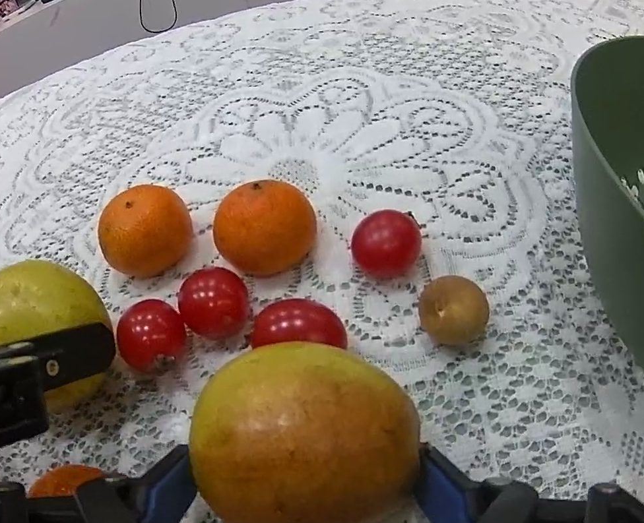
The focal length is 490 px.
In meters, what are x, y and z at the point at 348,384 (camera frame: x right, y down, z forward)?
(0.007, 0.032, 0.125)

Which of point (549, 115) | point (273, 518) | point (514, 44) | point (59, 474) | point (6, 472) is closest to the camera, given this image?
point (273, 518)

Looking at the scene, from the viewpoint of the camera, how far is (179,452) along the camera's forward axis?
0.123 m

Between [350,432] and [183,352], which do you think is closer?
[350,432]

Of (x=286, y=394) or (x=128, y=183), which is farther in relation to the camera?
(x=128, y=183)

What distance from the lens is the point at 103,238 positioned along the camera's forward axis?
0.731 ft

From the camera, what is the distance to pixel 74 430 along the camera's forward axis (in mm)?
188

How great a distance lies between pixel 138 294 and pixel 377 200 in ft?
0.417

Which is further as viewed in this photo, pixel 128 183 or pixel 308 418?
pixel 128 183

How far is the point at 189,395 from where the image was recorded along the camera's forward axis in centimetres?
19.2

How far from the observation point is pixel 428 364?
0.184 metres

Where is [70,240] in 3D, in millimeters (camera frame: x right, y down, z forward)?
(-152, -17, 273)

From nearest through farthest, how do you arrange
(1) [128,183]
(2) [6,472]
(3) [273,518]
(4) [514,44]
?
1. (3) [273,518]
2. (2) [6,472]
3. (1) [128,183]
4. (4) [514,44]

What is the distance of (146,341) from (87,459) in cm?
5.8

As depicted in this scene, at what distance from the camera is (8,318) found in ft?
0.521

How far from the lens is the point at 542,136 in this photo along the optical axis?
26.3cm

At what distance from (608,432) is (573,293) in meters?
0.065

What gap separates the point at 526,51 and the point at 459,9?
102 millimetres

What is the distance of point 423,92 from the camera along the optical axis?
31.1 cm

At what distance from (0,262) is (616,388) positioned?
13.59 inches

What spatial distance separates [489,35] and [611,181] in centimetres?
29.5

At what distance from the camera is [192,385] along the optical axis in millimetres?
194

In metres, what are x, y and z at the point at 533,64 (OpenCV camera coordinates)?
(0.154, -0.150, 0.322)
